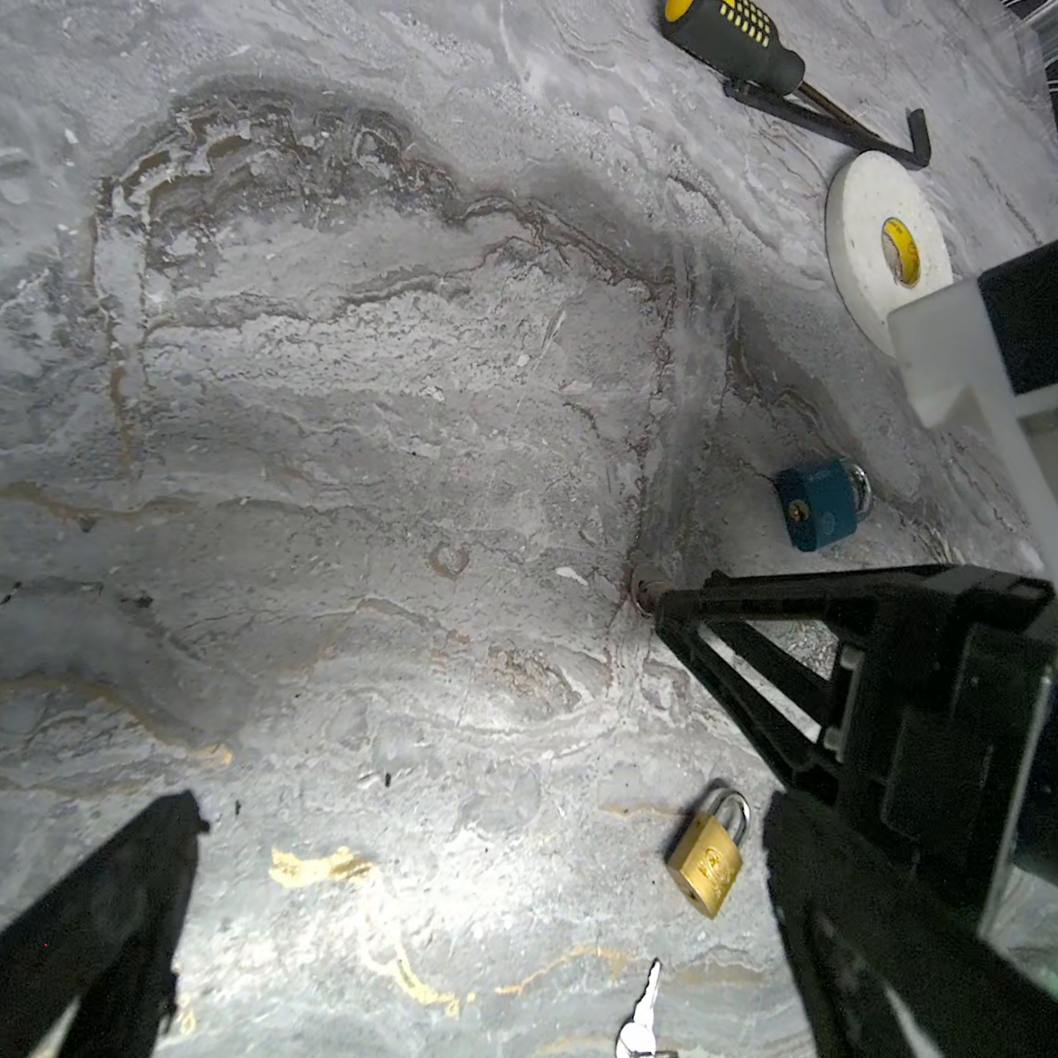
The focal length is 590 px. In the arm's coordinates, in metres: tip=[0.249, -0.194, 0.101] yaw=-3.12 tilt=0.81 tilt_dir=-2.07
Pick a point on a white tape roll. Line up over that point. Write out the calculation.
White tape roll: pixel (890, 266)
Going straight down, the gripper lands at: (333, 746)
Gap right in the picture ≈ 0.332 m
Gap up in the picture ≈ 0.234 m
Picture right, in the arm's axes = (cos(yaw), sin(yaw)) = (cos(-3.12), sin(-3.12)) = (-1.000, -0.022)
Picture up, in the arm's axes = (-sin(yaw), cos(yaw)) = (0.022, -1.000)
Move = gap right · picture right + gap up · picture up = 0.332 · (-1.000, -0.022) + 0.234 · (0.022, -1.000) = (-0.327, -0.241) m
Goal = tip + move = (0.249, -0.194) + (-0.327, -0.241) = (-0.078, -0.435) m
Length of the move = √((-0.327)² + (-0.241)²) = 0.406 m
Already lined up (within 0.02 m)? 0.406 ≥ 0.02, so no
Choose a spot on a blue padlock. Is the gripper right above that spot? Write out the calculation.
Blue padlock: pixel (826, 490)
Going straight down, the gripper lands at: (333, 746)
Gap right in the picture ≈ 0.224 m
Gap up in the picture ≈ 0.090 m
Picture right, in the arm's axes = (cos(yaw), sin(yaw)) = (cos(-3.12), sin(-3.12)) = (-1.000, -0.022)
Picture up, in the arm's axes = (-sin(yaw), cos(yaw)) = (0.022, -1.000)
Move = gap right · picture right + gap up · picture up = 0.224 · (-1.000, -0.022) + 0.090 · (0.022, -1.000) = (-0.222, -0.095) m
Goal = tip + move = (0.249, -0.194) + (-0.222, -0.095) = (0.027, -0.289) m
Length of the move = √((-0.222)² + (-0.095)²) = 0.241 m
Lined up (within 0.02 m)? 0.241 ≥ 0.02, so no
